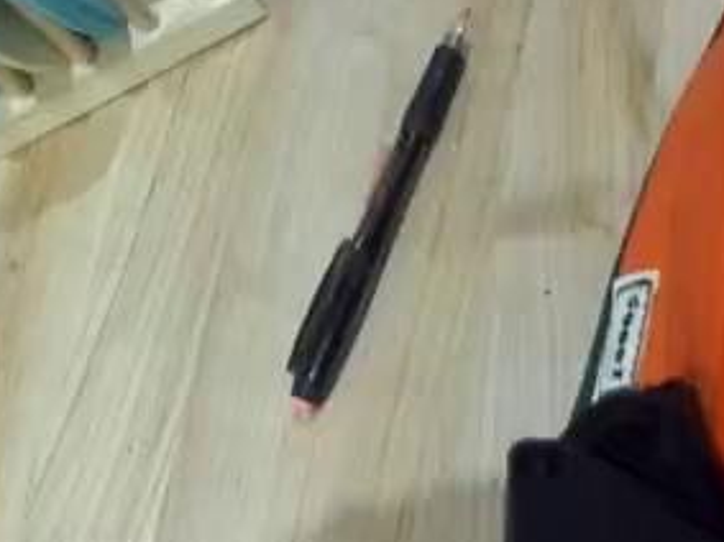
[INFO] pixel (62, 144) observed depth: 360 mm
[INFO] pixel (37, 527) observed depth: 308 mm
[INFO] pixel (564, 520) observed depth: 120 mm
[INFO] pixel (599, 282) observed depth: 281 mm
